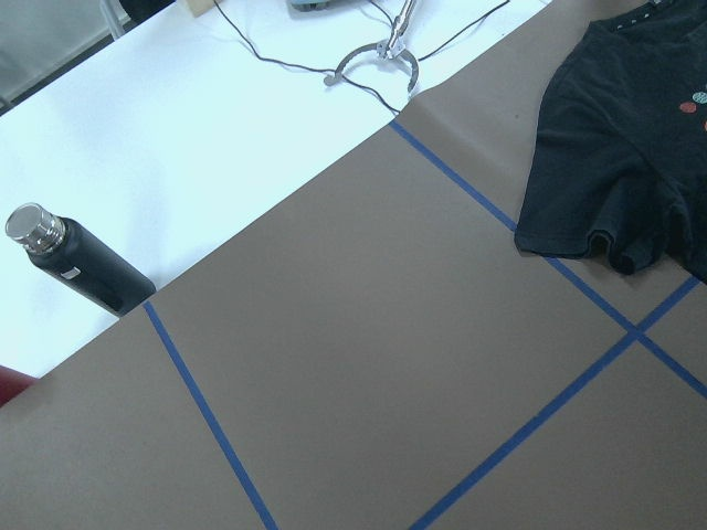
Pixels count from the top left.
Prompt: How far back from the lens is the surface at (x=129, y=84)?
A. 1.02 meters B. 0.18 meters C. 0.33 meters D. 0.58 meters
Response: A

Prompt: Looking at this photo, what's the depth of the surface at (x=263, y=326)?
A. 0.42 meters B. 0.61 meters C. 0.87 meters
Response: B

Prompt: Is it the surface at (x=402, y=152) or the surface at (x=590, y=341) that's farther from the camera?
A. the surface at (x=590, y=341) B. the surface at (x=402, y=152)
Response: B

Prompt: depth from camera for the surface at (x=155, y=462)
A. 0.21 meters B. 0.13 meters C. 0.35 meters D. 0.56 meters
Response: D

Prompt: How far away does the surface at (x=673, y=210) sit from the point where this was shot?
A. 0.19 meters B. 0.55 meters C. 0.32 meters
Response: B

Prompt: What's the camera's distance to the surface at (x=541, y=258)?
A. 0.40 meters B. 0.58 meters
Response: B

